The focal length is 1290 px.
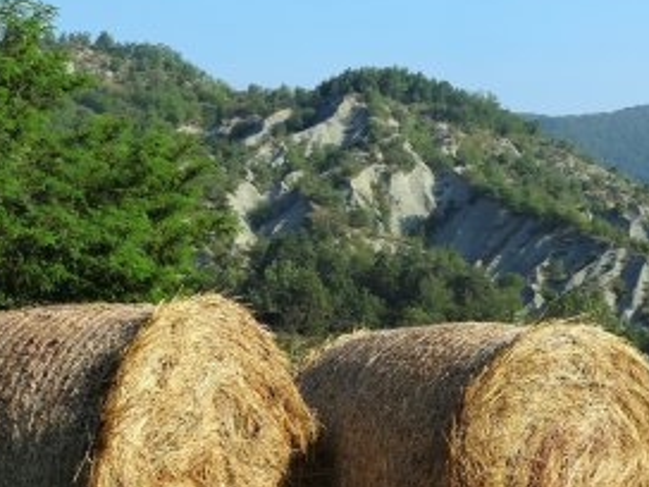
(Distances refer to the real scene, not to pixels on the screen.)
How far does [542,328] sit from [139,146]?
28227mm

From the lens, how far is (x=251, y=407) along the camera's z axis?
7.81 m

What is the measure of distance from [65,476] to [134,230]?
25.3 meters

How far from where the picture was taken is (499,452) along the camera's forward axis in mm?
7679

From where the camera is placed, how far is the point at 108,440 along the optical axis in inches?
266

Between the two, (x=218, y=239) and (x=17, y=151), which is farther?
(x=218, y=239)

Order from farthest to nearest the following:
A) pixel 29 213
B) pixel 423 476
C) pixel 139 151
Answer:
pixel 139 151, pixel 29 213, pixel 423 476

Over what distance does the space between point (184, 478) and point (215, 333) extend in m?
0.86

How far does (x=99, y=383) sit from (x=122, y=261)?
23490mm

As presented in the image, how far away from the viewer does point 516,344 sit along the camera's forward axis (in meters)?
7.83

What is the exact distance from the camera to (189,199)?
3601 centimetres

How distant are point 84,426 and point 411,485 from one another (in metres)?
1.96

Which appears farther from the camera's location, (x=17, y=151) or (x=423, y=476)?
(x=17, y=151)

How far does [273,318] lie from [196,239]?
2681 cm

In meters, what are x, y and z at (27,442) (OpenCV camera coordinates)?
(-1.54, 1.04, 6.89)

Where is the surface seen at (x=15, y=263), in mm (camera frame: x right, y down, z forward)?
(-6602, 445, 28518)

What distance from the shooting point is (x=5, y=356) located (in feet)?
24.2

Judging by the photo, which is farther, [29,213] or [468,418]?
[29,213]

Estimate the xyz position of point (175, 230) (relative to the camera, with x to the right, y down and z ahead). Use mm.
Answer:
(-3874, -337, 34351)

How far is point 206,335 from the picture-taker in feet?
24.8

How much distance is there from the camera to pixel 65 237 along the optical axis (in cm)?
2896

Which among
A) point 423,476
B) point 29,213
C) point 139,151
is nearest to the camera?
point 423,476

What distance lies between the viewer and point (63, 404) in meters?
6.95
